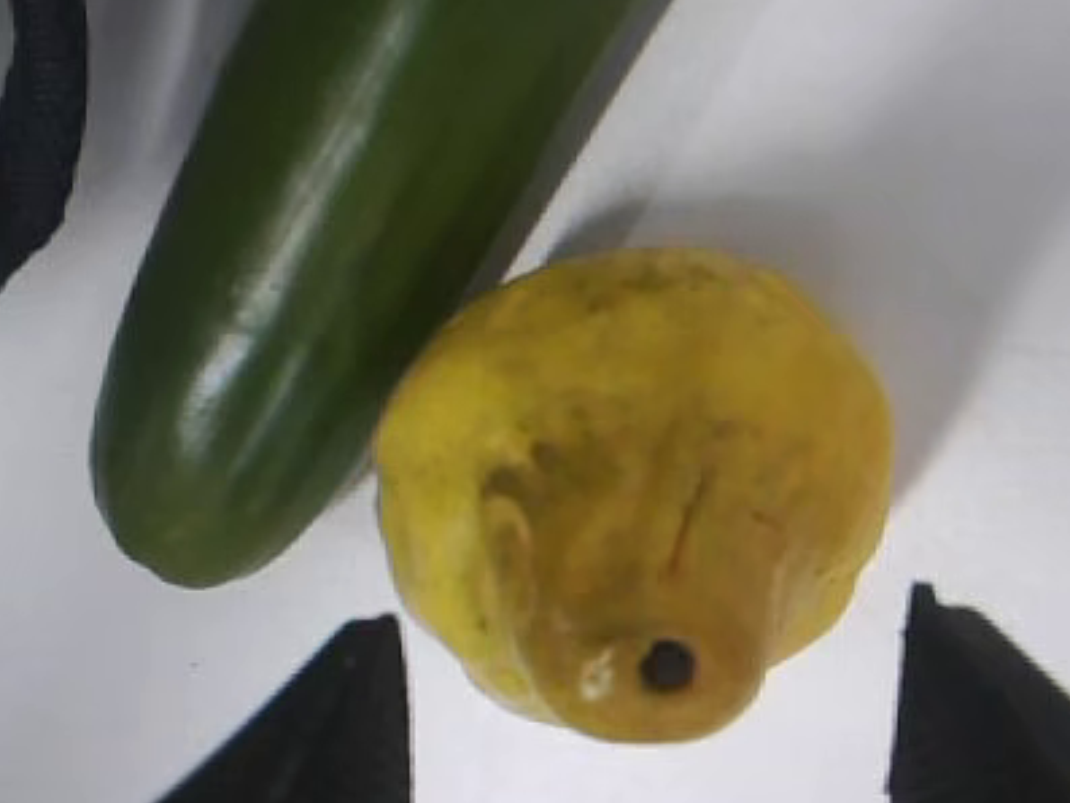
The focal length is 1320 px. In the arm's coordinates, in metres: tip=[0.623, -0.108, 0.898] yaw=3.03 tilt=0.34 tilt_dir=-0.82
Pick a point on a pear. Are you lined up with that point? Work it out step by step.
Pear: at (640, 491)
Spot straight below the gripper: (690, 628)
Gap right in the image ≈ -0.008 m
Gap up in the image ≈ 0.010 m
Image right, in the arm's axes = (cos(yaw), sin(yaw)) = (cos(3.03), sin(3.03)) = (-0.994, 0.111)
Image up, in the arm's axes = (-sin(yaw), cos(yaw)) = (-0.111, -0.994)
Move = gap right * image right + gap up * image up = -0.008 * (-0.994, 0.111) + 0.010 * (-0.111, -0.994) = (0.007, -0.011) m
Goal = tip + move = (0.623, -0.108) + (0.007, -0.011) = (0.630, -0.119) m
Length of the move = sqrt(0.007^2 + (-0.011)^2) = 0.013 m
Lined up (within 0.02 m)? 0.013 < 0.02, so yes
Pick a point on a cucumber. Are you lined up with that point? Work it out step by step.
Cucumber: at (378, 168)
Spot straight below the gripper: (690, 628)
Gap right in the image ≈ -0.055 m
Gap up in the image ≈ 0.045 m
Image right, in the arm's axes = (cos(yaw), sin(yaw)) = (cos(3.03), sin(3.03)) = (-0.994, 0.111)
Image up, in the arm's axes = (-sin(yaw), cos(yaw)) = (-0.111, -0.994)
Move = gap right * image right + gap up * image up = -0.055 * (-0.994, 0.111) + 0.045 * (-0.111, -0.994) = (0.050, -0.051) m
Goal = tip + move = (0.623, -0.108) + (0.050, -0.051) = (0.673, -0.159) m
Length of the move = sqrt(0.050^2 + (-0.051)^2) = 0.071 m
Lined up (within 0.02 m)? 0.071 >= 0.02, so no
